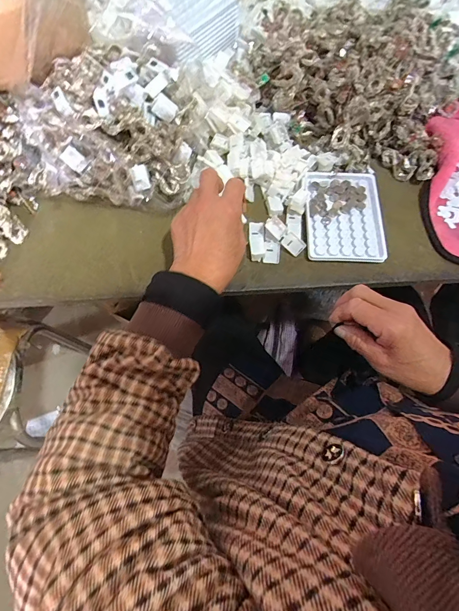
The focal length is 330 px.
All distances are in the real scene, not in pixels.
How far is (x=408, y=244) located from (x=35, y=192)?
484mm

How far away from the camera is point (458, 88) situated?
0.491 metres

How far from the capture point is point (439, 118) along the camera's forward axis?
1.502 ft

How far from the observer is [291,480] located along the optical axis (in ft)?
0.734

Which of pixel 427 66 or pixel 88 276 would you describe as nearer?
pixel 88 276

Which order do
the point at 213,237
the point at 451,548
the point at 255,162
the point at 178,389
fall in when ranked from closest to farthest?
the point at 451,548 < the point at 178,389 < the point at 213,237 < the point at 255,162

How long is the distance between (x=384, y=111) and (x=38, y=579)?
0.563m

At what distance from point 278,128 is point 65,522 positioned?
474 mm

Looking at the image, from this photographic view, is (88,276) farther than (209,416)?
No

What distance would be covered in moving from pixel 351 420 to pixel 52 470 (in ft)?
0.801

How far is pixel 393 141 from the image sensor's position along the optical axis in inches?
17.72

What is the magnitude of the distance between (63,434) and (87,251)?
0.766 feet

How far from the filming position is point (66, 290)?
0.390 meters

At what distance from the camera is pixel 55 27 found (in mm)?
361

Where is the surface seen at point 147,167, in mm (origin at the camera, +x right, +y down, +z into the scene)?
(-100, -168, 403)

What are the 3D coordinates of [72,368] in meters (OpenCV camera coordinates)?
(-0.505, 0.201, 1.065)

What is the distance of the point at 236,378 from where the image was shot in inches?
19.64

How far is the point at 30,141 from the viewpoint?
40.6 centimetres

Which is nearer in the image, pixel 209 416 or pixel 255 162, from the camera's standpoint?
pixel 255 162

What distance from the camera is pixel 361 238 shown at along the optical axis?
414 millimetres

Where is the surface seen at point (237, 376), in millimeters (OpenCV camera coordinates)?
(12, 108, 500)

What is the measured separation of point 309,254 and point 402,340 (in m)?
0.148

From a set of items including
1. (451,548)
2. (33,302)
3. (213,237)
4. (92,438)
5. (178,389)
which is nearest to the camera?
(451,548)
